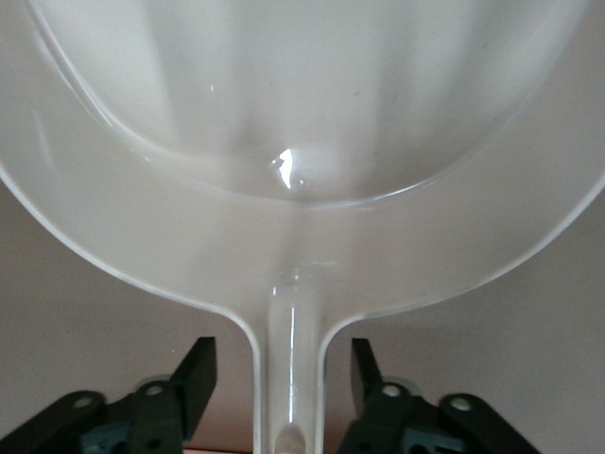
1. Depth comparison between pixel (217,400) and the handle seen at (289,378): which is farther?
It's pixel (217,400).
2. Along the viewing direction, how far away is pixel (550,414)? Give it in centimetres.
Around 27.7 cm.
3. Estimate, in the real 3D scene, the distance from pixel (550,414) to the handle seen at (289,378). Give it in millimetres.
roughly 249 mm
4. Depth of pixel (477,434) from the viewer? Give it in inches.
I'd say 3.7 in.
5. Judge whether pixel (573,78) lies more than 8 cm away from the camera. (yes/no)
Yes
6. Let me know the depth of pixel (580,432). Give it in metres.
Close to 0.288 m.
